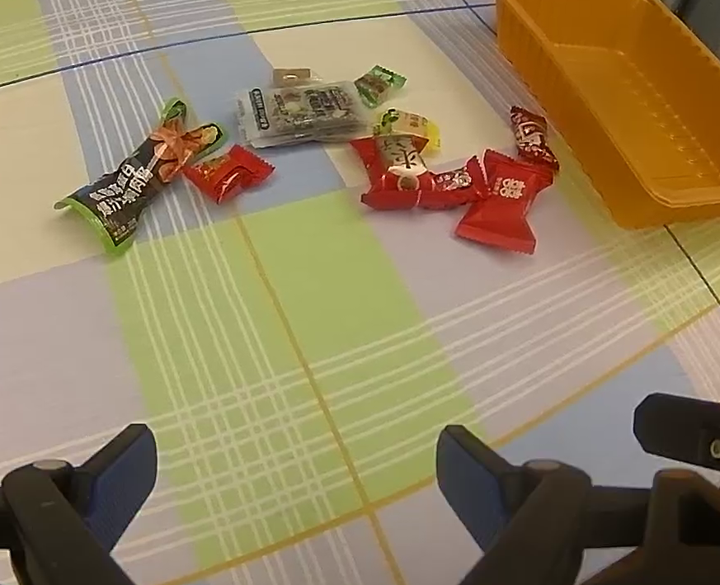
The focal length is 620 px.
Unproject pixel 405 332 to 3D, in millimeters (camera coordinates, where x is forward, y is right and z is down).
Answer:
(322, 24, 21)

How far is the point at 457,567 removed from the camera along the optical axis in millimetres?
258

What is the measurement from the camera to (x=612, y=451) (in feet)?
1.006

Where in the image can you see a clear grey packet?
(302, 115)

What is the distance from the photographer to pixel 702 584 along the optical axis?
61 mm

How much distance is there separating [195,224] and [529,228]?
0.636 feet

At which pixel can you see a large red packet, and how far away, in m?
(504,200), 0.360 m

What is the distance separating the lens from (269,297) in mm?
318

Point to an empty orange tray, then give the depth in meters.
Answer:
(718,190), 0.352 meters

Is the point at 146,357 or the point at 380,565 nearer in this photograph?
the point at 380,565

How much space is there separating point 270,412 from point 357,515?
63 mm

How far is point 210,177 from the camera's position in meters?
0.332

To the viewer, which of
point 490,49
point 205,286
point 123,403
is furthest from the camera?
point 490,49

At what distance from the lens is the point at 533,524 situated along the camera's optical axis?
80 mm

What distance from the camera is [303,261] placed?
1.100 feet

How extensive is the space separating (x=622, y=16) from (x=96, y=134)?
494 millimetres

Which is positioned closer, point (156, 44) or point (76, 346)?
point (76, 346)

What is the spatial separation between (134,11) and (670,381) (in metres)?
0.473

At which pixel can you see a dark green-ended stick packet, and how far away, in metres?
(137, 181), 0.317 metres

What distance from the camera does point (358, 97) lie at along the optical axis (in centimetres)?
39.7

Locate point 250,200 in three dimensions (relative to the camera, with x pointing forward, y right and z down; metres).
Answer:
(0.351, -0.063, -0.053)
